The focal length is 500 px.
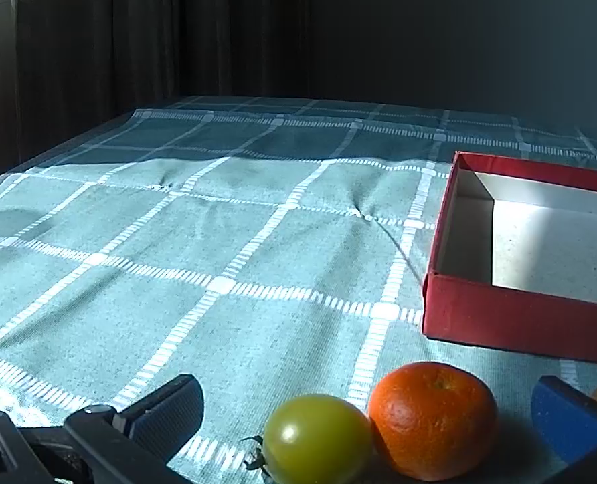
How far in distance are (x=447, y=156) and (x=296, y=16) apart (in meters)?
0.991

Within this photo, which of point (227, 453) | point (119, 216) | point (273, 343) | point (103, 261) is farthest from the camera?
point (119, 216)

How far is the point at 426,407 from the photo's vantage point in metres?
0.146

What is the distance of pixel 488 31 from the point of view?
3.486 ft

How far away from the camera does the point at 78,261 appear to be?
291mm

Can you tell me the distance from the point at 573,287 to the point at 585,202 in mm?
121

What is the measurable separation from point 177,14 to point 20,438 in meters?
1.024

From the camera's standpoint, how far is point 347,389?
0.639 ft

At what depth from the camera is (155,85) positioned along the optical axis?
902 millimetres

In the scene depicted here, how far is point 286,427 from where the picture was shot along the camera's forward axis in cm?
14.4

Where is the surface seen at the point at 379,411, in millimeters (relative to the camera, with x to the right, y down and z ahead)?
(25, 55, 153)

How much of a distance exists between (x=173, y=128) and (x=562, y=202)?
0.427 metres

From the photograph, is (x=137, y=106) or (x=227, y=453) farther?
(x=137, y=106)

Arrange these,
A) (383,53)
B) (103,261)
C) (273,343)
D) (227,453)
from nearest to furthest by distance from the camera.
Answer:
1. (227,453)
2. (273,343)
3. (103,261)
4. (383,53)

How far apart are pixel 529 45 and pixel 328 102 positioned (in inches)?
26.29

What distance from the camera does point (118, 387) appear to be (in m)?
0.196

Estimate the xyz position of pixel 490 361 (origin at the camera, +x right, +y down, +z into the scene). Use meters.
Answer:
(0.084, 0.053, 0.205)

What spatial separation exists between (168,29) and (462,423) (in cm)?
96.5

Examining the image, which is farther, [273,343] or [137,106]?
[137,106]

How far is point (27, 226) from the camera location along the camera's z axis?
13.40 inches

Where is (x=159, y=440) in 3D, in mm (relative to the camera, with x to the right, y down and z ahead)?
(-34, 46, 108)

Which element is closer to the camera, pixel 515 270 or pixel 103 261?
pixel 515 270

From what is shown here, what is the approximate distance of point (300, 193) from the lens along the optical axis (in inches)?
14.60
